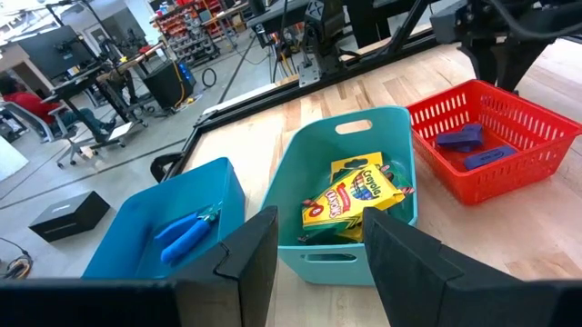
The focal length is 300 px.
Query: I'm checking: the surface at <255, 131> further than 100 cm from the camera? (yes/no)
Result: no
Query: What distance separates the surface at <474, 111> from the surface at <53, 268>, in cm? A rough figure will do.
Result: approximately 241 cm
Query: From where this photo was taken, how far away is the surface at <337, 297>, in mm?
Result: approximately 256 mm
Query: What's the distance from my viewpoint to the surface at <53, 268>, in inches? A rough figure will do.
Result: approximately 73 in
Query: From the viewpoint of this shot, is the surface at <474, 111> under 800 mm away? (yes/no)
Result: yes
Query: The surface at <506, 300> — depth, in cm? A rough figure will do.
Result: approximately 4 cm
